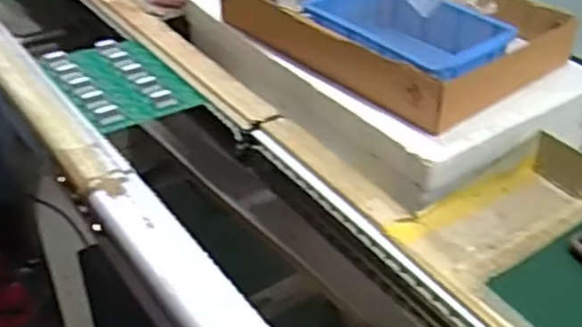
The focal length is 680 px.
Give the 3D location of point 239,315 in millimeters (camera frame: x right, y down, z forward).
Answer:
(-38, 113, 510)

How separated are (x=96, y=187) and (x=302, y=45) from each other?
27.8cm

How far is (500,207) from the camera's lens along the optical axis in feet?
2.04

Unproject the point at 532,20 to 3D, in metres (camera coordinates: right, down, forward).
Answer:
(0.284, -0.168, 0.791)

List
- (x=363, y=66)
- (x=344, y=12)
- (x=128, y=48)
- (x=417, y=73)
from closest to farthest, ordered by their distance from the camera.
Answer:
(x=417, y=73) → (x=363, y=66) → (x=344, y=12) → (x=128, y=48)

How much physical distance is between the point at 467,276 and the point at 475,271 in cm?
1.1

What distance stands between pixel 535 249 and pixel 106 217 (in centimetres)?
36.9

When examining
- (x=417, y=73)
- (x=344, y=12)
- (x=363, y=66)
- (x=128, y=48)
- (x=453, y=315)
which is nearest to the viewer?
(x=453, y=315)

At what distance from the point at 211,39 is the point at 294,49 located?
0.17 m

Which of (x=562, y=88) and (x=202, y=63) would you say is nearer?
(x=562, y=88)

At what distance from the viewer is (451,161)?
627 millimetres

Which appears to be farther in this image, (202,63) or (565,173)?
(202,63)

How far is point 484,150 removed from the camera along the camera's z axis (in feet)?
2.10

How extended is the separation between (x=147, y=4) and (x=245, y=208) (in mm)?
360

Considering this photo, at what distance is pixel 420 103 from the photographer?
64.0 cm

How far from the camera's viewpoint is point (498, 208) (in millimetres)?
622

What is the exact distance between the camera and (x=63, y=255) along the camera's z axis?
98.4cm

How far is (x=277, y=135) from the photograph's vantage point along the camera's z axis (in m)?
0.70

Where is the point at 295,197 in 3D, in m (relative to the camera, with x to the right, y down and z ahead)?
(0.005, 0.034, 0.684)

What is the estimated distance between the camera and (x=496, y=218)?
60.7 centimetres

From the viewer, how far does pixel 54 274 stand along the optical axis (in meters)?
0.99

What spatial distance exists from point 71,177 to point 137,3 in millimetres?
392

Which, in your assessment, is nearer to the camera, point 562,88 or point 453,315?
point 453,315
